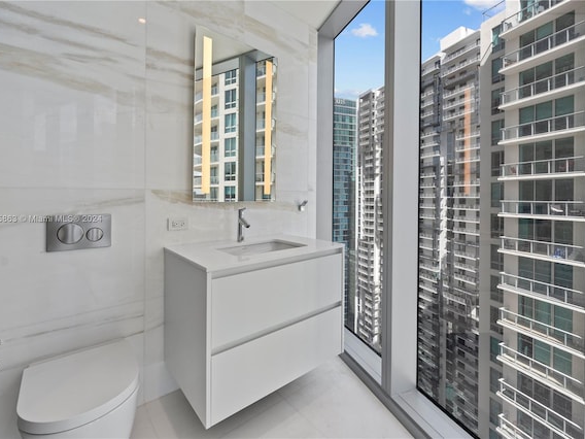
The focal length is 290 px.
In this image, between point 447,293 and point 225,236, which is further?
point 225,236

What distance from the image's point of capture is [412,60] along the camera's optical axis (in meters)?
1.59

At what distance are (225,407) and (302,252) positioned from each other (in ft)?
2.56

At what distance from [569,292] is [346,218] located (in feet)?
5.06

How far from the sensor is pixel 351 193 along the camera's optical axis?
2276 millimetres

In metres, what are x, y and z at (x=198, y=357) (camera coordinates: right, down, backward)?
(-0.41, 0.60, -1.30)

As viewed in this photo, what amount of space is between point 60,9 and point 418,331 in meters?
2.35

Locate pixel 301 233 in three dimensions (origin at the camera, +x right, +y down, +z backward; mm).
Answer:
(69, 106, -2257)

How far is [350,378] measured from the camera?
184 centimetres

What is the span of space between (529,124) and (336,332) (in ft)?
4.52

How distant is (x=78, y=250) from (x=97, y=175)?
1.20ft

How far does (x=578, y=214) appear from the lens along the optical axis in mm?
856

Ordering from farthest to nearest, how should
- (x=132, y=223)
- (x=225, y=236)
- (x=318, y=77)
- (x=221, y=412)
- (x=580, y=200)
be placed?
(x=318, y=77), (x=225, y=236), (x=132, y=223), (x=221, y=412), (x=580, y=200)

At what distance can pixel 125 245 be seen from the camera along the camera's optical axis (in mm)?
1523

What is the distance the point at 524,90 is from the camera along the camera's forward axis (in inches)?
41.0

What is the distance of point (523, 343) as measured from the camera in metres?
1.05

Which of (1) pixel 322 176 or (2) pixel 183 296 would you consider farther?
(1) pixel 322 176

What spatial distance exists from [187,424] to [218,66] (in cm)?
195

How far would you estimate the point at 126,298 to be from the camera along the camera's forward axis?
1.54m

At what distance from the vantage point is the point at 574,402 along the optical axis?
89 cm

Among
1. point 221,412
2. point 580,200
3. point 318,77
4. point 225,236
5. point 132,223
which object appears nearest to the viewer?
point 580,200

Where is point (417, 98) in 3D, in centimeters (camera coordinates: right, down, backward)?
(69, -66, -160)

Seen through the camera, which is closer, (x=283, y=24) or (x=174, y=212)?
(x=174, y=212)
